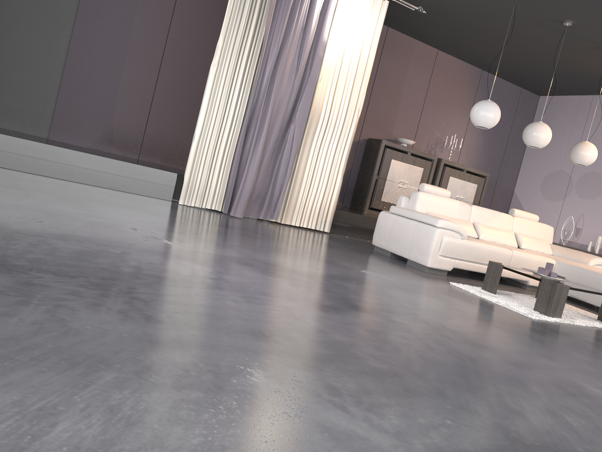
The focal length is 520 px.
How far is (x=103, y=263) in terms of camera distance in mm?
2364

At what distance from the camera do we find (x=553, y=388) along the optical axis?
7.26 feet

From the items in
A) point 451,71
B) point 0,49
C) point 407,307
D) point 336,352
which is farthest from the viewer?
point 451,71

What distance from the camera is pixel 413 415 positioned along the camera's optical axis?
1.56 metres

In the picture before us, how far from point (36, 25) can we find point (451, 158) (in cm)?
618

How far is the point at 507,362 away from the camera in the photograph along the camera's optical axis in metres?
2.44

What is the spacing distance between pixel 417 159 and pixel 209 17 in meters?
3.53

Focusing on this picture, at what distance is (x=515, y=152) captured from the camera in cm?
920

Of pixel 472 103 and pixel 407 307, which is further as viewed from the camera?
pixel 472 103

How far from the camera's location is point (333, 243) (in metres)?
5.42

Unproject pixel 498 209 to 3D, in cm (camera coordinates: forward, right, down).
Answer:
(924, 351, 17)

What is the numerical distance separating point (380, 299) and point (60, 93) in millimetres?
4464

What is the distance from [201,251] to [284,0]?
128 inches

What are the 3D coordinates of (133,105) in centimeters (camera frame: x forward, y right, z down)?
(614, -198, -112)

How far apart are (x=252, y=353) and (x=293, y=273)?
1.55 metres

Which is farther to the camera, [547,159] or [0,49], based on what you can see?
[547,159]

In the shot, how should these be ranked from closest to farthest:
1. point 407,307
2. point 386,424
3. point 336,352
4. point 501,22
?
point 386,424 → point 336,352 → point 407,307 → point 501,22

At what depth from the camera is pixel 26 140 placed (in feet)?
15.8

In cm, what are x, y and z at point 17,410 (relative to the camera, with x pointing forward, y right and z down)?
(107, -58, 43)

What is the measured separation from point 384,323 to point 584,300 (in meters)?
3.82

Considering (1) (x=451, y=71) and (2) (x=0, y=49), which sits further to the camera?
(1) (x=451, y=71)

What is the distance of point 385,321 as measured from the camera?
2632 millimetres

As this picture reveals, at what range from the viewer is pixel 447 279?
15.9 ft
